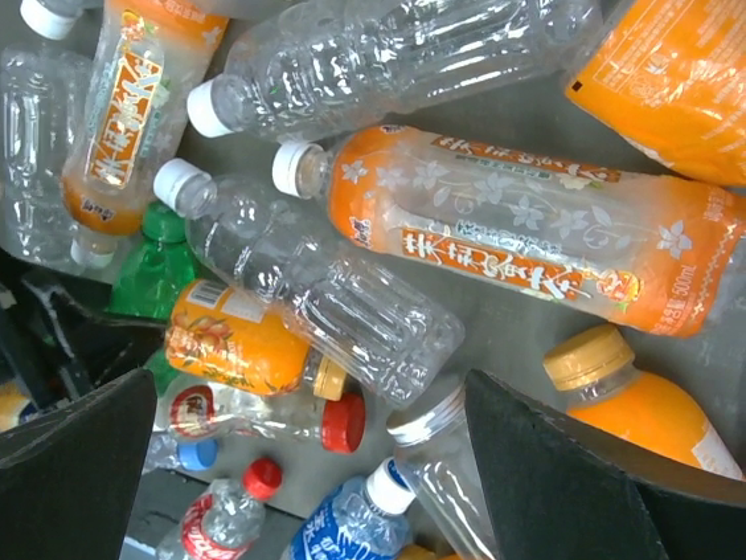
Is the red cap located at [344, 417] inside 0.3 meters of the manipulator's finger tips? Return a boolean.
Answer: true
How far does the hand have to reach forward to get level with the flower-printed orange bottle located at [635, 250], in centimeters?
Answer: 6.8 centimeters
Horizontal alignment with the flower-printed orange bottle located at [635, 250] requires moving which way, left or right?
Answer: right
